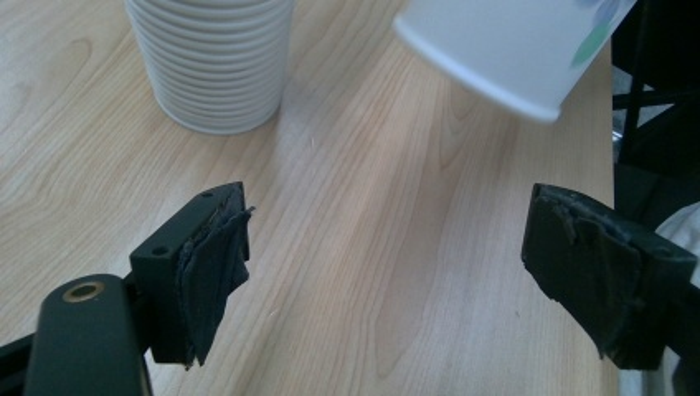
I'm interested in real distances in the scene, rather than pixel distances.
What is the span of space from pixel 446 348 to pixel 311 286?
74 mm

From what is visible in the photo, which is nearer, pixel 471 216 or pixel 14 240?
pixel 14 240

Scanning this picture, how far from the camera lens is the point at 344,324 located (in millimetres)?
171

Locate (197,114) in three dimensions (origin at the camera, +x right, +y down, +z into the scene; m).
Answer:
(-0.079, -0.044, 0.185)

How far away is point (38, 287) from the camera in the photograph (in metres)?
0.147

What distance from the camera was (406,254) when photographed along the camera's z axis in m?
0.195

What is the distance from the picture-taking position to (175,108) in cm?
18.6

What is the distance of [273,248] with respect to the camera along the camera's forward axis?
0.178 metres

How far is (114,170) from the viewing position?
176 millimetres

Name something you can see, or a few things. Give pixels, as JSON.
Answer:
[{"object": "held cup", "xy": [512, 50]}]

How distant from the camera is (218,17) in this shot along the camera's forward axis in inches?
5.39

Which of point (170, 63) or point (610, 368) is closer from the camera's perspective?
point (170, 63)

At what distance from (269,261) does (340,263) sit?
0.036 m

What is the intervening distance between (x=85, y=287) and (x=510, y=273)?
202mm

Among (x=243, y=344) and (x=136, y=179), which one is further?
(x=136, y=179)

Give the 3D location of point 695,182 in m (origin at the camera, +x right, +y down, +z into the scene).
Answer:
(0.261, -0.012, 0.269)

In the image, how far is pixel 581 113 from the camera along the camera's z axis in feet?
0.950

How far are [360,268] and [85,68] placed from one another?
0.612ft
